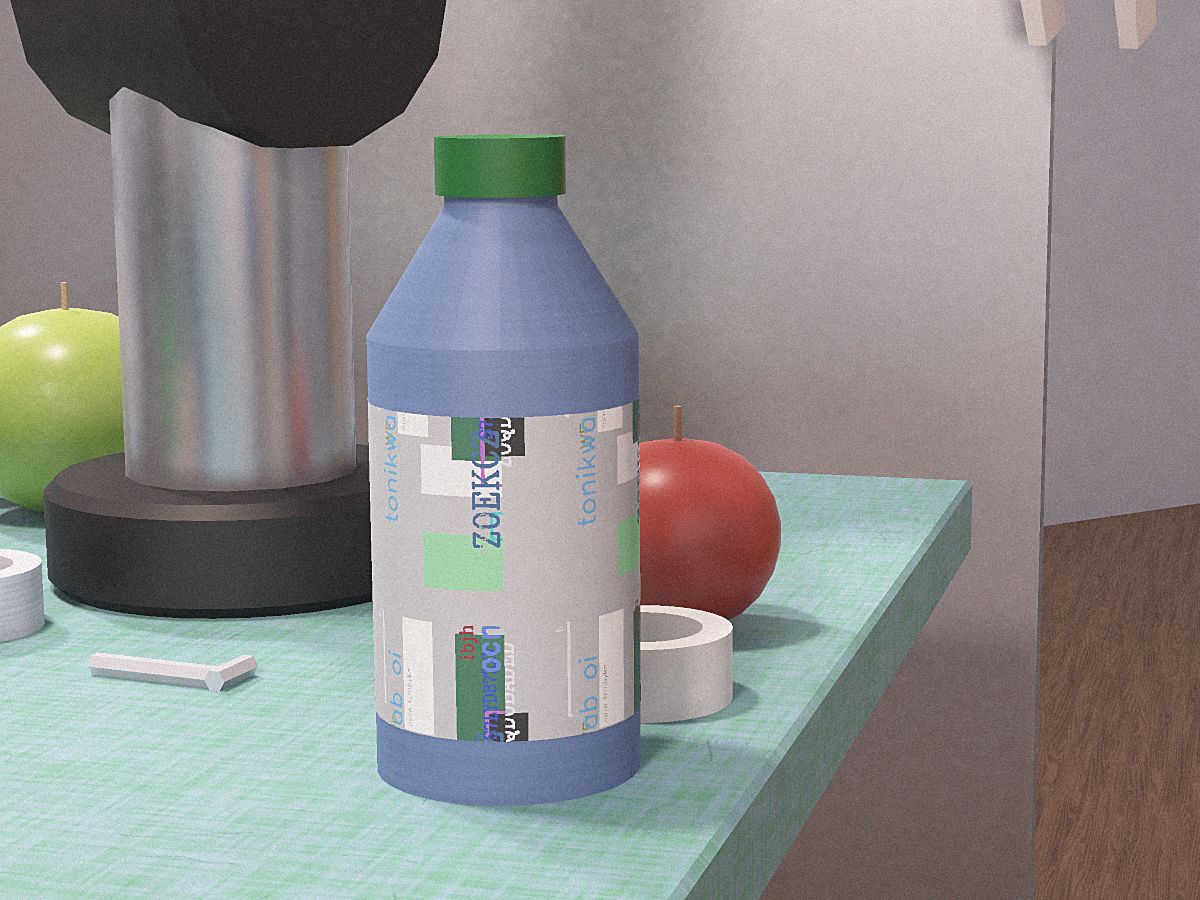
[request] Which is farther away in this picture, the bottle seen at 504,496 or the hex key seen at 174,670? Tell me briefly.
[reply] Looks like the hex key.
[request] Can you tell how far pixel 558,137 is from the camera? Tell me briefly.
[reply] Roughly 50.3 centimeters.
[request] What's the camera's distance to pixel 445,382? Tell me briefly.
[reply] Somewhere near 48.9 centimeters.
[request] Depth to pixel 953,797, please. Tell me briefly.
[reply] Roughly 111.7 centimeters.
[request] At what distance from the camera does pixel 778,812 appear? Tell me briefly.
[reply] 54.1 centimeters from the camera.
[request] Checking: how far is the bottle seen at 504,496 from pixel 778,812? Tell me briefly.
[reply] 11.2 centimeters or so.
